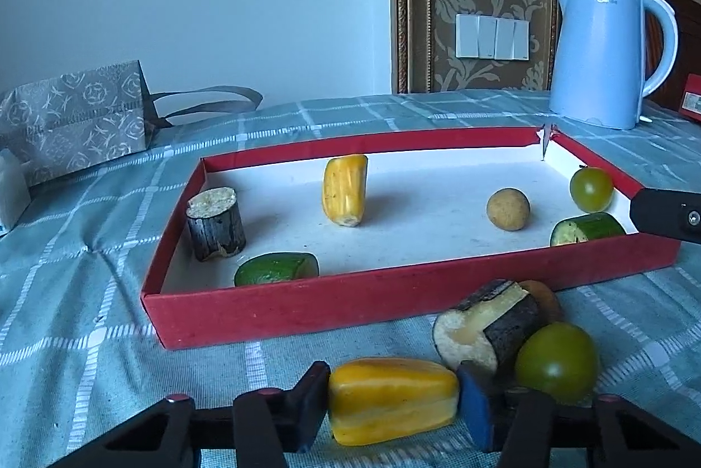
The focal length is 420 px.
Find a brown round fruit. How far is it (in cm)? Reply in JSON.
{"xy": [508, 208], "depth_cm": 26.0}
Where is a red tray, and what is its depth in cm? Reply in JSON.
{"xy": [342, 306], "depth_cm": 18.5}
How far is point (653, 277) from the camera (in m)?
0.23
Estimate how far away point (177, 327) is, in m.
0.17
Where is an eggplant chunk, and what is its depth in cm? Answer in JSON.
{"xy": [487, 330], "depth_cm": 15.5}
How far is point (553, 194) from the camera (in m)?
0.32
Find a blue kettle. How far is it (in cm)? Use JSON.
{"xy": [602, 55], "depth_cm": 50.3}
